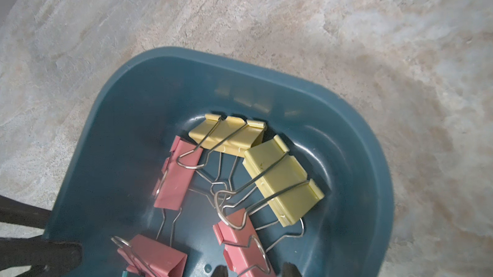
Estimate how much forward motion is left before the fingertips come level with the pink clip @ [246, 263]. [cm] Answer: 2.6
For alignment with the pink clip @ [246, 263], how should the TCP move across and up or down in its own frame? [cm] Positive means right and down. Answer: [-0.6, 2.8]
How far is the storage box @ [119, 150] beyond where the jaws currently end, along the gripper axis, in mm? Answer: 65
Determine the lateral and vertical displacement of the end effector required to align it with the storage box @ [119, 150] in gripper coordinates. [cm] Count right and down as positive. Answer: [-9.3, -2.6]
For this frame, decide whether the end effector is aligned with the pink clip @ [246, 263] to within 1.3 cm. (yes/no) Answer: No.
